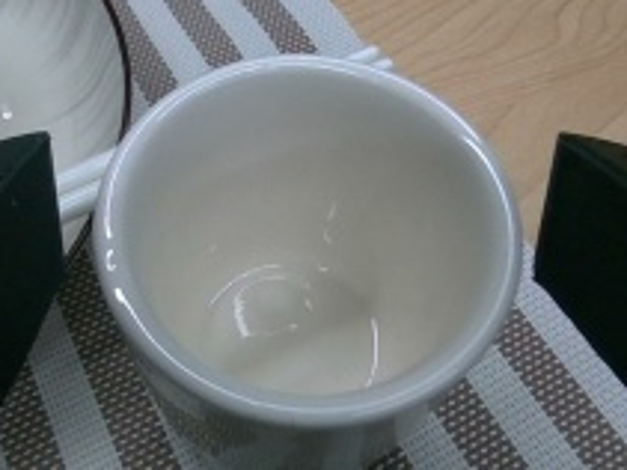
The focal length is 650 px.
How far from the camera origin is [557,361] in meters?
0.161

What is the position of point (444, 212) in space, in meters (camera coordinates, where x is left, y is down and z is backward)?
(-0.023, -0.004, -0.114)

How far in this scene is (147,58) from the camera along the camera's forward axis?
201 mm

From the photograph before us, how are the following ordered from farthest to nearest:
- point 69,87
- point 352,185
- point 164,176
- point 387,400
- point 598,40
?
point 598,40 → point 69,87 → point 352,185 → point 164,176 → point 387,400

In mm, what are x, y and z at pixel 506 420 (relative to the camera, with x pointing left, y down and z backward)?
(-44, 42, -153)

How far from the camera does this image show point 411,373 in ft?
0.287

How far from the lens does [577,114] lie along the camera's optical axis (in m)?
0.202

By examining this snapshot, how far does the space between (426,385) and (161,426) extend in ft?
0.267

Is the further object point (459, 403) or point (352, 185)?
point (459, 403)

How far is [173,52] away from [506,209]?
138 mm

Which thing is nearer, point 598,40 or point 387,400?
point 387,400

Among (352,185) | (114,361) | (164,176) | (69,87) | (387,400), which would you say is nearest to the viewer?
(387,400)

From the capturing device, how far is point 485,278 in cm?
9.7

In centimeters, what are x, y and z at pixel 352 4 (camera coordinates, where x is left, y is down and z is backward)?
(-1.3, -7.9, -22.0)

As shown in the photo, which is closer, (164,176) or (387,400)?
(387,400)

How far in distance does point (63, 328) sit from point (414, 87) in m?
0.102

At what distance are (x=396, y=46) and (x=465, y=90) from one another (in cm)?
2.7

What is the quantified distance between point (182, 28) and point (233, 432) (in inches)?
6.04

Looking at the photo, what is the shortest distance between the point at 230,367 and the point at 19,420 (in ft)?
0.162

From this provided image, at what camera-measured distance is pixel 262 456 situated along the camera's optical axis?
0.343ft

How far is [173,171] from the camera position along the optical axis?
11.3 cm

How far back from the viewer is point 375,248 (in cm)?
14.3

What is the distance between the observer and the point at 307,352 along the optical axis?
6.17 inches
